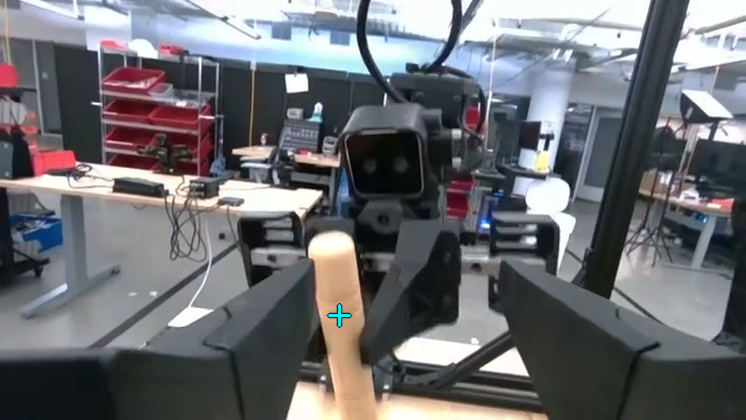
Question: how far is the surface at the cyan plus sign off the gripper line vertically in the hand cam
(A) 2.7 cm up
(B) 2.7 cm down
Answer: B

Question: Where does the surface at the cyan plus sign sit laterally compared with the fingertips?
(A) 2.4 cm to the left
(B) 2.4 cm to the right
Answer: A

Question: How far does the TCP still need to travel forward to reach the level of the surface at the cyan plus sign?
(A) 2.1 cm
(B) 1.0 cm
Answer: A

